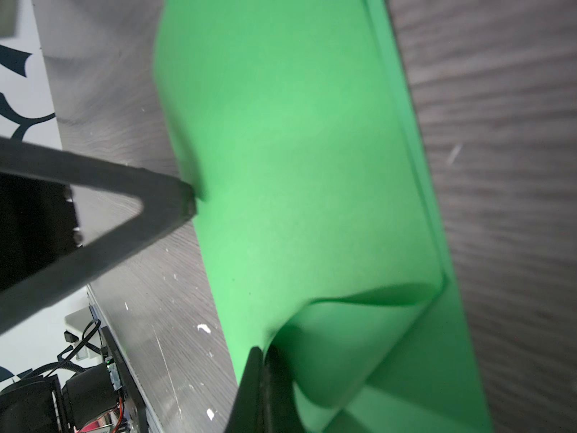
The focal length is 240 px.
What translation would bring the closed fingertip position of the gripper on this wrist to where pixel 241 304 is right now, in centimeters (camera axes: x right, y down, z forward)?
(-1.1, -1.6, 0.8)

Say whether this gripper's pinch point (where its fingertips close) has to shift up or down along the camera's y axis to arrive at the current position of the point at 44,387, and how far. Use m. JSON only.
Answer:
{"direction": "down", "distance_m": 0.159}

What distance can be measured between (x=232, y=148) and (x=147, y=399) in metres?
0.335

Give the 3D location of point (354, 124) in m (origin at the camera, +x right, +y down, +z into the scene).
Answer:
(0.014, -0.019, 0.054)

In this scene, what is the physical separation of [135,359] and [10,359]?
1.488 feet

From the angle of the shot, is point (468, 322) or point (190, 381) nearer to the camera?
point (468, 322)

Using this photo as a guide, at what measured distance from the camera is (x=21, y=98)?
42.6 cm

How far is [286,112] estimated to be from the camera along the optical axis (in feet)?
0.206

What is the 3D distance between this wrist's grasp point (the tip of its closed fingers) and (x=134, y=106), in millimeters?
153

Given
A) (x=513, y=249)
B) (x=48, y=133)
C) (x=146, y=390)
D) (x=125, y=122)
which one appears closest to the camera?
(x=513, y=249)

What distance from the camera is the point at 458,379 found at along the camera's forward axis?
0.176ft

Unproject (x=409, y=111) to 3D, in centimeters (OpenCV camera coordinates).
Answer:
(2.3, -1.9, 4.9)

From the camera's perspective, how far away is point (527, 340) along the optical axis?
46mm

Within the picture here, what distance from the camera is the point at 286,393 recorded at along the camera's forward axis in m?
0.068

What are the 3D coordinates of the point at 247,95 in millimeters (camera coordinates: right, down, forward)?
(-12, -33, 70)

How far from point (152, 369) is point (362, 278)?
269 millimetres

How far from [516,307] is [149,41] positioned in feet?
0.520

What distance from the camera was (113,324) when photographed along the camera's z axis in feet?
1.175

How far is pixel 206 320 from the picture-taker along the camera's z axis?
0.431 ft

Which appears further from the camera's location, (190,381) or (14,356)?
(14,356)

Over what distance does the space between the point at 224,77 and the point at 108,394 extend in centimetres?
43.7

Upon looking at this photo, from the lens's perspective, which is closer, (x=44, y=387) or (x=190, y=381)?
(x=190, y=381)

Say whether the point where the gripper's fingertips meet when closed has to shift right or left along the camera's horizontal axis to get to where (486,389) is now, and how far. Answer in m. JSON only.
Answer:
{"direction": "right", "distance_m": 0.048}

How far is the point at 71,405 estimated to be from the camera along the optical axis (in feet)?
0.965

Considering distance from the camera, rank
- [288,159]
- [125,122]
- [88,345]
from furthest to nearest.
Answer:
[88,345], [125,122], [288,159]

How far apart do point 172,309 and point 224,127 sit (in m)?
0.137

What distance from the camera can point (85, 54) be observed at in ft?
0.663
